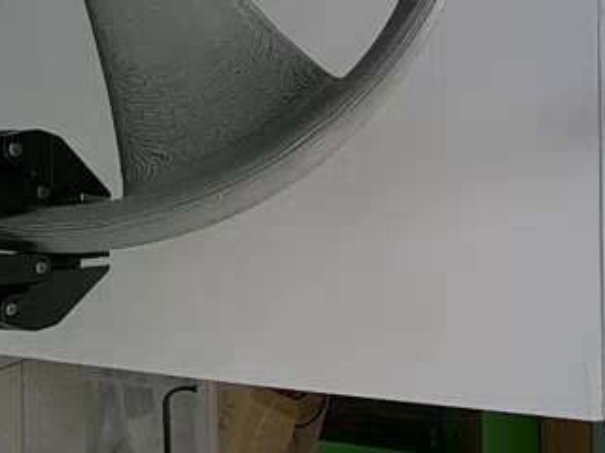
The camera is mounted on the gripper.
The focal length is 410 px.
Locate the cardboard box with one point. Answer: (254, 419)
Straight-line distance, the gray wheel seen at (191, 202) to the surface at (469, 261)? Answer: 315 mm
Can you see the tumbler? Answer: no
